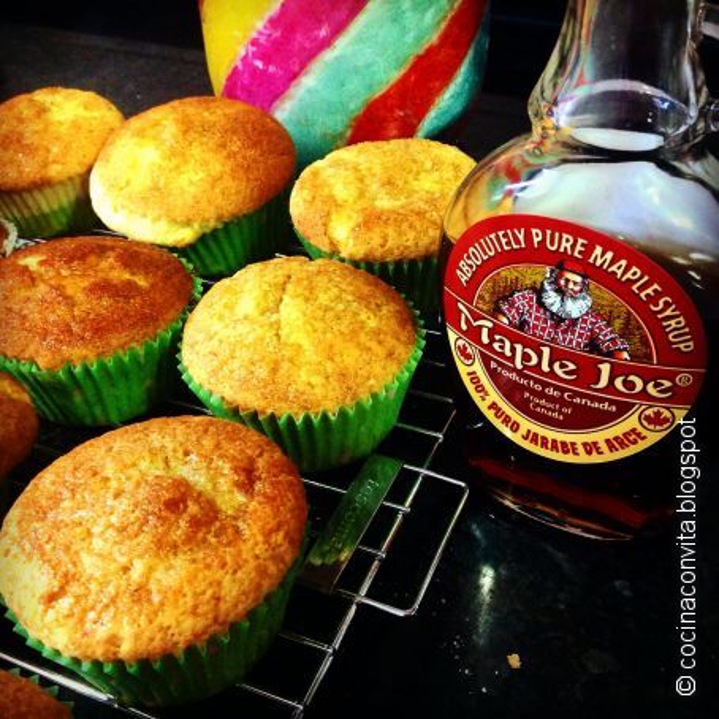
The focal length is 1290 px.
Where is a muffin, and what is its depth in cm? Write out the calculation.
Location: (304, 355)
Edges: (187, 323), (406, 384)
Span in the image = √((406 − 187)² + (384 − 323)²) = 227 px
Actual span ≈ 6.8 cm
Depth = focal length × actual span ÷ span in the image = 1290 × 6.8 ÷ 227 = 38.6 cm
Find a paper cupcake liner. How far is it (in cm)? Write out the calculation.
Location: (325, 428)
Edges: (217, 415), (398, 412)
Span in the image = √((398 − 217)² + (415 − 412)²) = 181 px
Actual span ≈ 5.4 cm
Depth = focal length × actual span ÷ span in the image = 1290 × 5.4 ÷ 181 = 38.5 cm
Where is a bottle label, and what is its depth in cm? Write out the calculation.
Location: (570, 338)
Edges: (453, 249), (678, 420)
Span in the image = √((678 − 453)² + (420 − 249)²) = 283 px
Actual span ≈ 7.5 cm
Depth = focal length × actual span ÷ span in the image = 1290 × 7.5 ÷ 283 = 34.2 cm
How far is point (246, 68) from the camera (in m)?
0.468
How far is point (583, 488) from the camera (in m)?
0.365
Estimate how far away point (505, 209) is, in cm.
34.5
